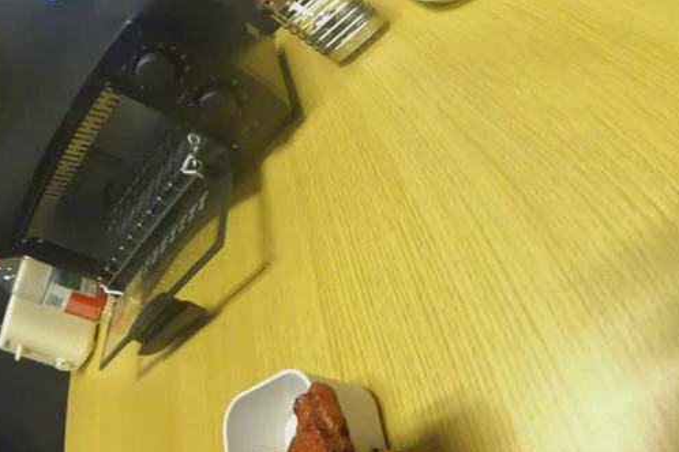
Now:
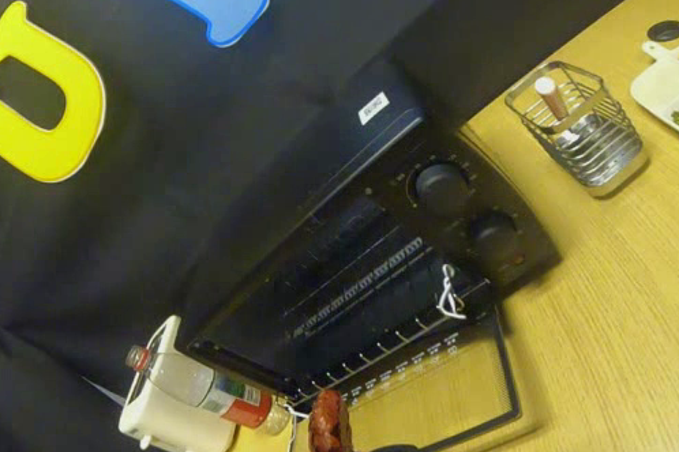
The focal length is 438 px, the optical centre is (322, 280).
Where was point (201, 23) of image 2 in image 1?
out of view
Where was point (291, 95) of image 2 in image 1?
[110, 27]
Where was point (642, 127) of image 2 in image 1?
[396, 2]
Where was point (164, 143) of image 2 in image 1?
[12, 85]
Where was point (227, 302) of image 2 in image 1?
[41, 199]
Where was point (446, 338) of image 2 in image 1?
[200, 197]
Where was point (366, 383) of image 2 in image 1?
[153, 251]
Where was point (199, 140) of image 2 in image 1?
[40, 78]
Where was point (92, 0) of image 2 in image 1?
out of view
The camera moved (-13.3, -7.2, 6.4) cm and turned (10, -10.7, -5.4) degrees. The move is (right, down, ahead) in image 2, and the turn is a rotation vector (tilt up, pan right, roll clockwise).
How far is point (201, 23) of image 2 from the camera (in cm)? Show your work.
Same point in image 1: out of view, so can't triangulate
Estimated depth ≈ 47.8 cm
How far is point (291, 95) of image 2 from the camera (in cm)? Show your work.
Same point in image 1: (110, 27)
Lens distortion: too large to triangulate
Estimated depth ≈ 55.3 cm
